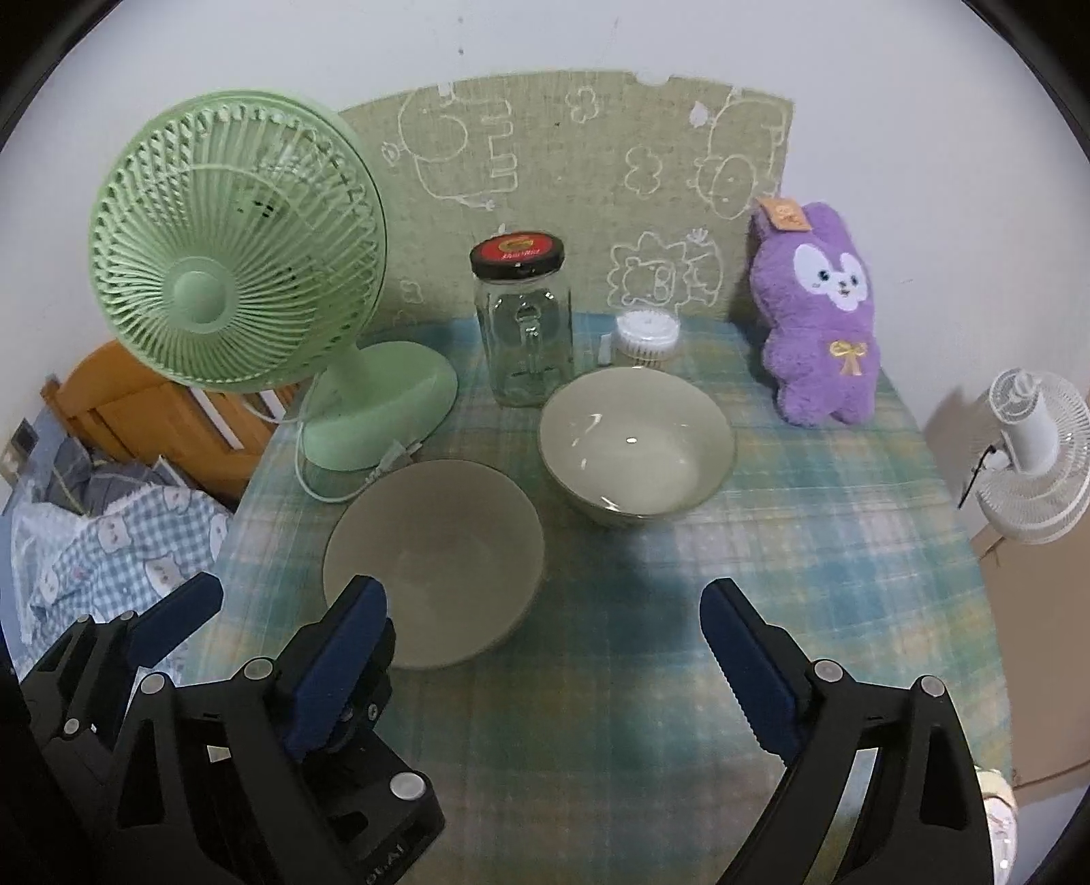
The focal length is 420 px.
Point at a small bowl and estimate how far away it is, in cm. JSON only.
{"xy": [637, 444], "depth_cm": 29.6}
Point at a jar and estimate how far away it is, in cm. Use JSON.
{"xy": [524, 296], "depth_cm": 28.5}
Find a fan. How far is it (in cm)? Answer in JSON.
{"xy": [240, 225], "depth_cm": 13.9}
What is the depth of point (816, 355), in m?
0.299
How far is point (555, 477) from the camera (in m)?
0.236
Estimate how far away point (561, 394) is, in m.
0.280
